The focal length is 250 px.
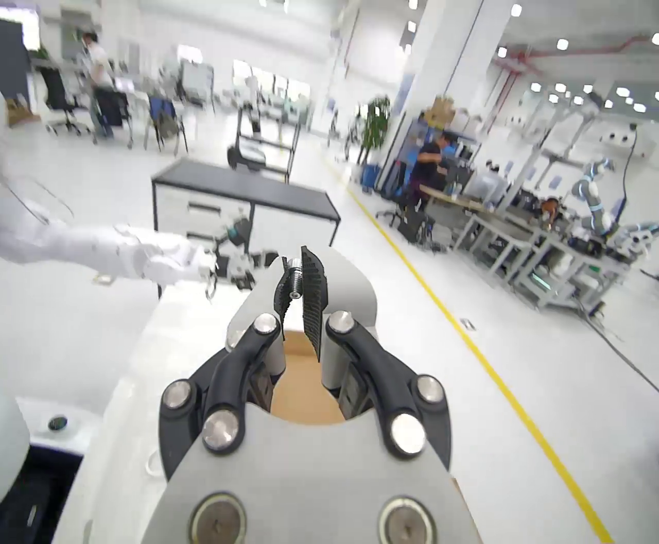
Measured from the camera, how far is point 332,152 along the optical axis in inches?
271.02

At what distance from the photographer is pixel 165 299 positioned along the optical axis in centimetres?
71.7

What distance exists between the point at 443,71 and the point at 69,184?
603.0 centimetres

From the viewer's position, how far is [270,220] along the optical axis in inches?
41.07

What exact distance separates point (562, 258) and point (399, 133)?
11.742 feet

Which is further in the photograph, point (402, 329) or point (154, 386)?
point (402, 329)

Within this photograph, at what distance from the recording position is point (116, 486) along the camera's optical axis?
366mm

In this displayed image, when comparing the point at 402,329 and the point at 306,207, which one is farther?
the point at 402,329

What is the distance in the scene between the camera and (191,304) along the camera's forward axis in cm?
73.3

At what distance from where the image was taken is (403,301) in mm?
2352

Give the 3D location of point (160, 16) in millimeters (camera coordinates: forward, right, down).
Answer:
(5248, -3600, -5612)

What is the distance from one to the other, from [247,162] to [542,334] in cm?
414.2

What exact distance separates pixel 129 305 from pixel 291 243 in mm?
1135

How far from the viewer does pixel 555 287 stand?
9.380 ft

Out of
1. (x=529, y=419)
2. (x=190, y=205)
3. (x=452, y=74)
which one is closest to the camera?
(x=190, y=205)

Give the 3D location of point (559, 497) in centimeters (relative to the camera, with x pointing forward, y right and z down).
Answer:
(113.8, 130.1, 126.6)

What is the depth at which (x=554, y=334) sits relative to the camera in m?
2.581

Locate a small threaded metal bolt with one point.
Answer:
(295, 279)
